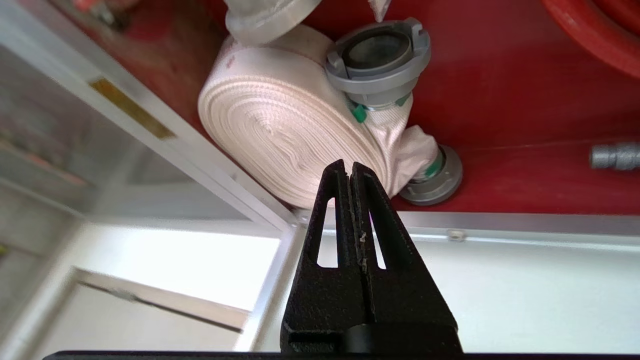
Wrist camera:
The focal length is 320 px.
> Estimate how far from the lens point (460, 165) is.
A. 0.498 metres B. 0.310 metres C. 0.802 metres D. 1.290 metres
A
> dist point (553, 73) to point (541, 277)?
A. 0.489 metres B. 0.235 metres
B
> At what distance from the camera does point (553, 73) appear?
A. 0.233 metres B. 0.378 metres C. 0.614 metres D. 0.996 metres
B
